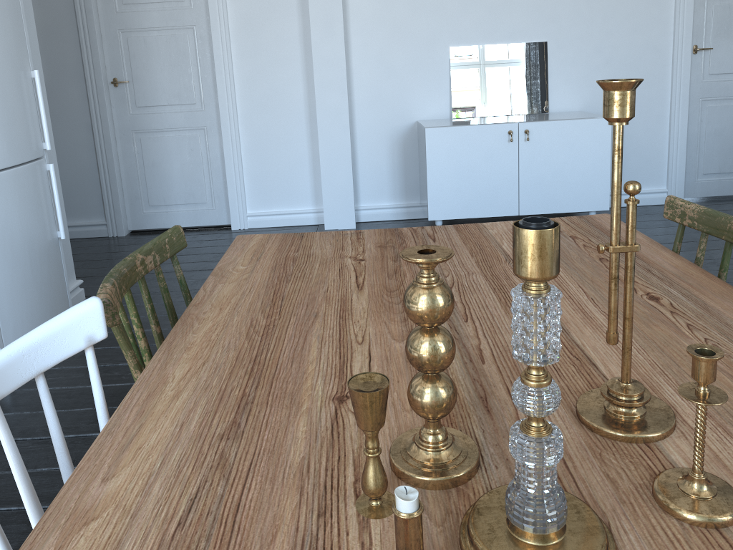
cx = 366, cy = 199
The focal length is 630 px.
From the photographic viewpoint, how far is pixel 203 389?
0.89 metres

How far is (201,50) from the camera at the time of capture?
4512 millimetres

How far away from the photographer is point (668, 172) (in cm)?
467

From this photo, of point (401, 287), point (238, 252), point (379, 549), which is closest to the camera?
point (379, 549)

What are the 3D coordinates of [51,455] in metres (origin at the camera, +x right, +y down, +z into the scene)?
(-1.00, 0.81, 1.99)

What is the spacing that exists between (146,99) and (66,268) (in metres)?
1.72

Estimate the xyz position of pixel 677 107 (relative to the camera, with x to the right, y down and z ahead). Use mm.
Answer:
(2257, -673, 4574)

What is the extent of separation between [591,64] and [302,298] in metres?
3.91

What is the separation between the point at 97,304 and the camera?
912mm

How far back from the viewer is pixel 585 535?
1.84ft

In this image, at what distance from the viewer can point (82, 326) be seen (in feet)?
2.93

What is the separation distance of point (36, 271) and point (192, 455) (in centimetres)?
237

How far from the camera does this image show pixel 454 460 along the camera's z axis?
68 cm

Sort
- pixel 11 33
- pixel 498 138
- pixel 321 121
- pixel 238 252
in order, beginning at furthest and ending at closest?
pixel 321 121 → pixel 498 138 → pixel 11 33 → pixel 238 252

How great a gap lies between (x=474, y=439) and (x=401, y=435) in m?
0.09

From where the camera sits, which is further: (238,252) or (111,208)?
(111,208)

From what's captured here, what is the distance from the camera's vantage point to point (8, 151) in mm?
2595

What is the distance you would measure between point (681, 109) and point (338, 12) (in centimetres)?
257

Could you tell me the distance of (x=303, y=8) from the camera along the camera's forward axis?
441 cm

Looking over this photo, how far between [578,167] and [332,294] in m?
3.24

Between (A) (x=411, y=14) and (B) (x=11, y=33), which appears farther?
(A) (x=411, y=14)

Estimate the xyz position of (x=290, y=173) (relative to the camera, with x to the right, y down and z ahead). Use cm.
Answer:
(-56, -19, 465)

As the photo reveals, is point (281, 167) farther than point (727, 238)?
Yes
